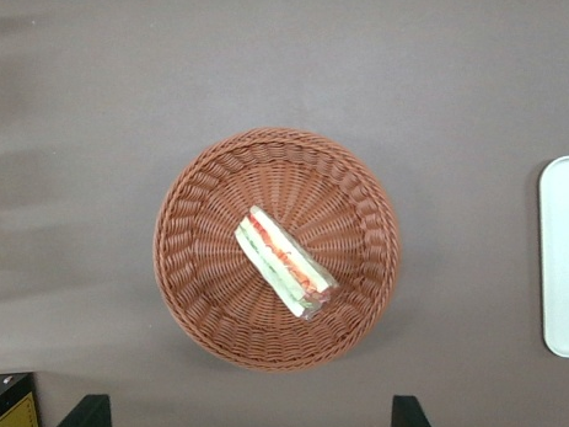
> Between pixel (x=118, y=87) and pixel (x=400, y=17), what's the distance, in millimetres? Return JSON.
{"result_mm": 355}
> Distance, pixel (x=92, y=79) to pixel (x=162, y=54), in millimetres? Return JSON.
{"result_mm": 92}
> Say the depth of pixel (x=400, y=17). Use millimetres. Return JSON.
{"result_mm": 594}
